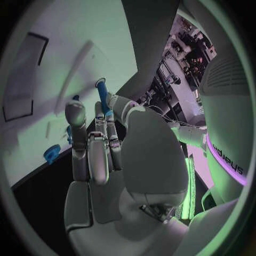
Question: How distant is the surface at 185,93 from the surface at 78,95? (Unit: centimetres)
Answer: About 325.2 centimetres, straight-line.

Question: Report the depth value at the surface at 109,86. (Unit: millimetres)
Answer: Around 159 millimetres.

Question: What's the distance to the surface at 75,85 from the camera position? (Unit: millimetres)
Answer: Looks like 83 millimetres.

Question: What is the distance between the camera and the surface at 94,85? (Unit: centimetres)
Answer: Maybe 11.4 centimetres.

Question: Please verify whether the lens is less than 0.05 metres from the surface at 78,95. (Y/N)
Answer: N

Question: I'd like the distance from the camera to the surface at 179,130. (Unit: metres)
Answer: The depth is 0.404 metres.

